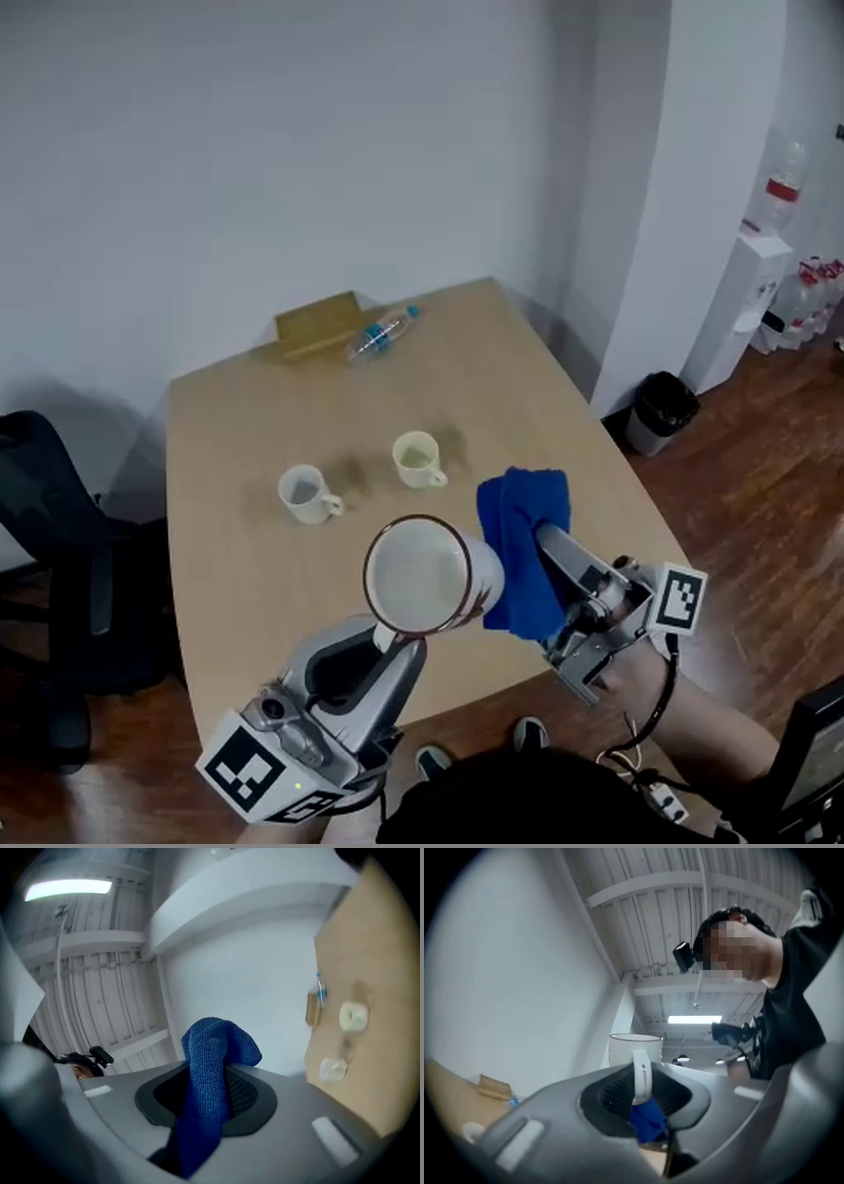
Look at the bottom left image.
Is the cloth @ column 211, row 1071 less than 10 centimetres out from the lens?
yes
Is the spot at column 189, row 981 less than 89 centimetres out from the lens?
no
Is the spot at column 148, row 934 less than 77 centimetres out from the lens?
no
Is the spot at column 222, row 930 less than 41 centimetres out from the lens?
no
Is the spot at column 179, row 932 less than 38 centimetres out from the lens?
no
